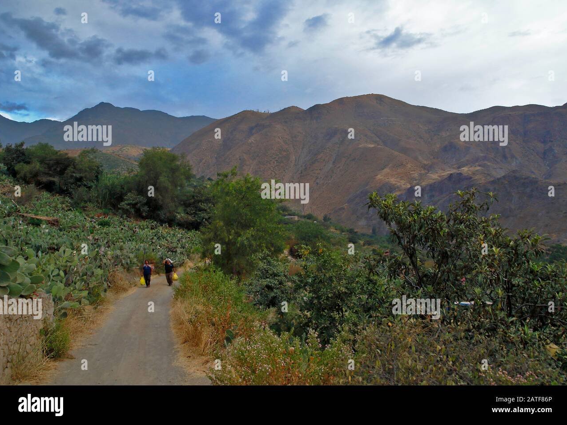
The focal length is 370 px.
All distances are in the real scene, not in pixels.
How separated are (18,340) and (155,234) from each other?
2192 centimetres

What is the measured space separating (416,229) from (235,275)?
10.6 m

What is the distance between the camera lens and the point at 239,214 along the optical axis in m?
17.3

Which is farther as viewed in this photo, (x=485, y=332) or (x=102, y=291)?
(x=102, y=291)

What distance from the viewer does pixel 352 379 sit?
417 cm

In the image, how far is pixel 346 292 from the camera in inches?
357

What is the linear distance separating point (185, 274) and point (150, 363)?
693cm

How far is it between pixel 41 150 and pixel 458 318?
43393 mm

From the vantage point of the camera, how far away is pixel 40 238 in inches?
567

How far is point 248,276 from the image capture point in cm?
1783

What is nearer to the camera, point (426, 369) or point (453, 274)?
point (426, 369)

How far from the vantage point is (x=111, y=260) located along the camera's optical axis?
50.9ft

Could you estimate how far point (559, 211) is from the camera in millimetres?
46166

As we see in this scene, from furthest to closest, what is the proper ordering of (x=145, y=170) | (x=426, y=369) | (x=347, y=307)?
(x=145, y=170) > (x=347, y=307) > (x=426, y=369)

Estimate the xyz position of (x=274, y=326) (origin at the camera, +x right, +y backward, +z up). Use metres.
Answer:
(-0.27, -11.06, -3.43)

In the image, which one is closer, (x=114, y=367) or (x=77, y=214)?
(x=114, y=367)

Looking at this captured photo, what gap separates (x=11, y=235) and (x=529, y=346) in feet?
51.4

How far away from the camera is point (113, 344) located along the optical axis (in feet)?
26.4

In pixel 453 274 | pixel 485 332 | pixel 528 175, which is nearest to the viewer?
pixel 485 332

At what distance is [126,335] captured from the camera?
8820 mm

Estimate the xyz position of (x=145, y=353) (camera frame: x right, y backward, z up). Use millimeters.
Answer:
(-2842, -7535, -2893)

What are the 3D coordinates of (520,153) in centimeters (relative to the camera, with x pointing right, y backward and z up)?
(5108, -7873, 1269)

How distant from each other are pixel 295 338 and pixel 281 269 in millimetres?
9987
